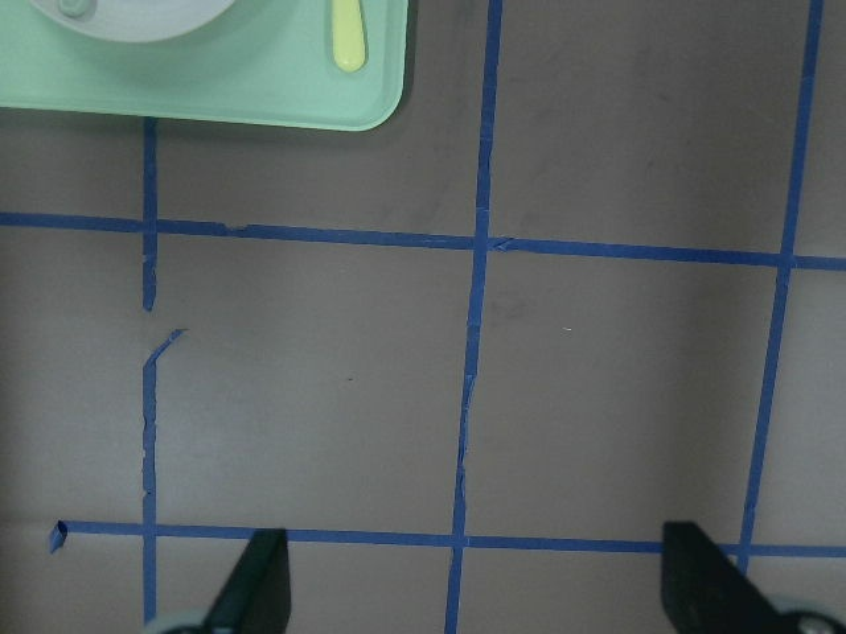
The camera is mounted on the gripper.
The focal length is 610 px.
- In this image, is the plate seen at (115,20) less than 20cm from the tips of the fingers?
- no
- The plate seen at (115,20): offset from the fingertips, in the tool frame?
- 23.1cm to the left, 23.8cm up, 28.9cm forward
